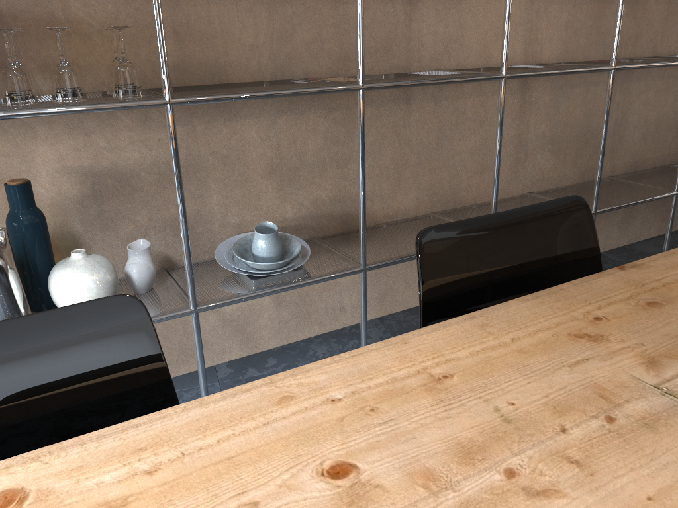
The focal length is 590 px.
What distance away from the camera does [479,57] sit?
2.36 meters

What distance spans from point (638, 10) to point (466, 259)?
2.37 meters

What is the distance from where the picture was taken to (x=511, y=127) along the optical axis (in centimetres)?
256

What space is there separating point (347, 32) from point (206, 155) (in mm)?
657

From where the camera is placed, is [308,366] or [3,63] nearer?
[308,366]

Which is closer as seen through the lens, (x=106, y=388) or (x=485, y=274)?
(x=106, y=388)

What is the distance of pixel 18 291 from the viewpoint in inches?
58.8

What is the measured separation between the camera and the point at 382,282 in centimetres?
246

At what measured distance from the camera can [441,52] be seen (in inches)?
89.2

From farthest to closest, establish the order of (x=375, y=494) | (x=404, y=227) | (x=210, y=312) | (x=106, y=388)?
(x=404, y=227)
(x=210, y=312)
(x=106, y=388)
(x=375, y=494)

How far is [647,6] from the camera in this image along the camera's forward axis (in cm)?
277

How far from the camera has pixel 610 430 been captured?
637mm

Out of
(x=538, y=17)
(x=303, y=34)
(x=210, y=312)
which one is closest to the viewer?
(x=303, y=34)

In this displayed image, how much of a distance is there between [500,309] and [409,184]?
1501mm

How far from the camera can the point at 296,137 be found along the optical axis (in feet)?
6.78

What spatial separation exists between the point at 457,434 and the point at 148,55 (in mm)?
1528

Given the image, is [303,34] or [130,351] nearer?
[130,351]

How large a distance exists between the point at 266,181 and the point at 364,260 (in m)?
0.46

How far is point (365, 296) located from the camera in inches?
76.6

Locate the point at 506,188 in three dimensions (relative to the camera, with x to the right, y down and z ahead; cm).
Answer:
(76, -29, 265)

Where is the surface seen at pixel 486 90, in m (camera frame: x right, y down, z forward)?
(0.61, -0.67, 2.43)

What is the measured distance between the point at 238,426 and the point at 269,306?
5.12ft

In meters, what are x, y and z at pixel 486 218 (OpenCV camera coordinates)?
(0.27, -0.06, 1.07)
